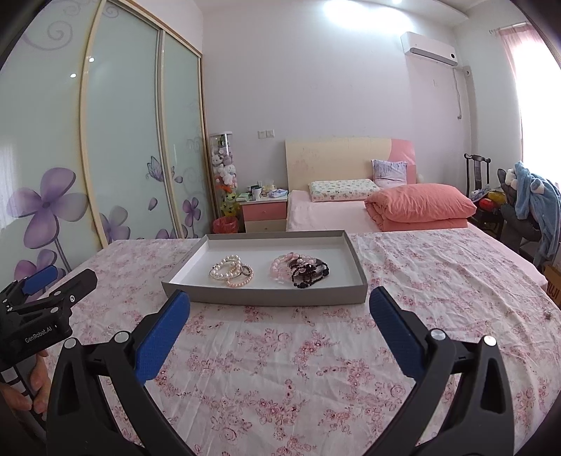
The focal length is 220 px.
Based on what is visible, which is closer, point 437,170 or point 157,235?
point 157,235

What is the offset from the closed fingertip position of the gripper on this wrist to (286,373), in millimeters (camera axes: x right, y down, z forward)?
(7, 120, 65)

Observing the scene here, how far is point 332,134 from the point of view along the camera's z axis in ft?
6.964

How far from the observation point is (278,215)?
210.2 cm

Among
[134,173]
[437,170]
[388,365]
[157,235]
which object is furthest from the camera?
[437,170]

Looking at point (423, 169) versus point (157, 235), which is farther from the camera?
point (423, 169)

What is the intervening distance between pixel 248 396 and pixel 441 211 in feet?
4.385

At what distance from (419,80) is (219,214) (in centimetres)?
298.9

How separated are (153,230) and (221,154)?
1.096 m

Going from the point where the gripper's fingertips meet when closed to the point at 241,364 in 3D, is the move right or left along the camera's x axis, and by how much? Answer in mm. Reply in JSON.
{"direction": "left", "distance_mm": 44}

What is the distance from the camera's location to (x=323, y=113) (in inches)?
80.76

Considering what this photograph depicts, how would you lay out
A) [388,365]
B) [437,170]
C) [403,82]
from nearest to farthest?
[388,365], [403,82], [437,170]

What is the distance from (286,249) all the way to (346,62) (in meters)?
2.420

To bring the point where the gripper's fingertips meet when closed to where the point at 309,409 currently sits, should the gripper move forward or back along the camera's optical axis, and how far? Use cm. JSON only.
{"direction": "forward", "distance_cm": 2.1}

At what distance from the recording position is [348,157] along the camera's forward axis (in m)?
2.123

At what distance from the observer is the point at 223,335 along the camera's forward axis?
25.3 cm

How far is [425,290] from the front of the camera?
0.282 metres

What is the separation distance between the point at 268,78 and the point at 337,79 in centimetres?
74.5

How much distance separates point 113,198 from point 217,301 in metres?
1.112

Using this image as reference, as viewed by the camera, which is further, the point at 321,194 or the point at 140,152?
the point at 321,194

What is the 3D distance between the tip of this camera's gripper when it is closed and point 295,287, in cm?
22.1

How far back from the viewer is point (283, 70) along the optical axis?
190.4cm

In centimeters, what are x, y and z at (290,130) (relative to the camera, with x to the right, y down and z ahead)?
(11.1, -103.7, 214.4)

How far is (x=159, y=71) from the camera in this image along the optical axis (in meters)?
1.187

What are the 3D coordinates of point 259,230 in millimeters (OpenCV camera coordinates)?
(-205, 25, 2173)

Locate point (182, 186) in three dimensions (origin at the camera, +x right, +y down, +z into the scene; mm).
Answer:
(-858, -365, 1755)

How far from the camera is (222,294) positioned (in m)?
0.302
